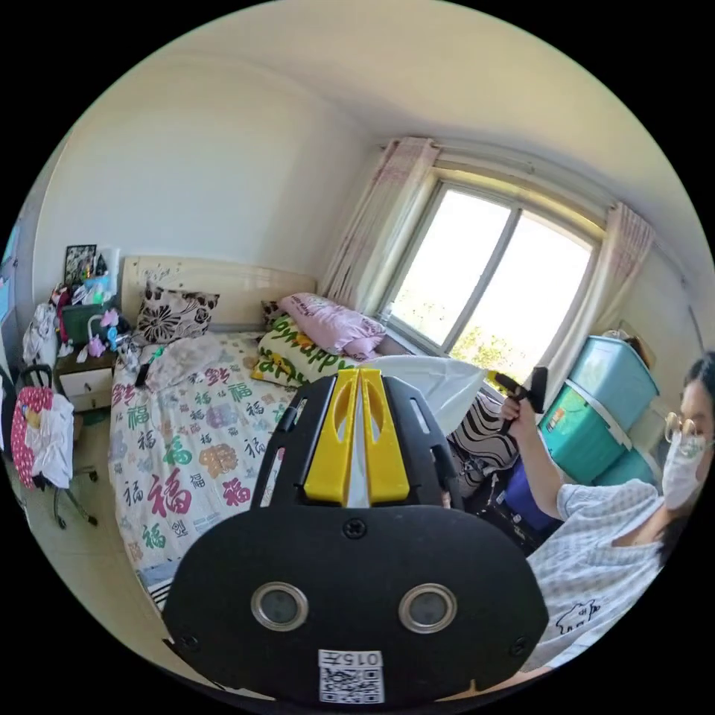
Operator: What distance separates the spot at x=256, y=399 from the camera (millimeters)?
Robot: 1216 millimeters
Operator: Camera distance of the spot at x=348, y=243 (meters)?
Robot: 1.738 meters
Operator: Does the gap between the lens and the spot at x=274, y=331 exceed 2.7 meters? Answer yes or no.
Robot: No
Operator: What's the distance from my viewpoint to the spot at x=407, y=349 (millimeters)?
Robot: 1516 millimeters
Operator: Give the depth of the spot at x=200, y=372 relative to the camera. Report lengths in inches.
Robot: 46.2 inches
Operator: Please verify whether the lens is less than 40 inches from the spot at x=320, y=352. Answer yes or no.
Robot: No
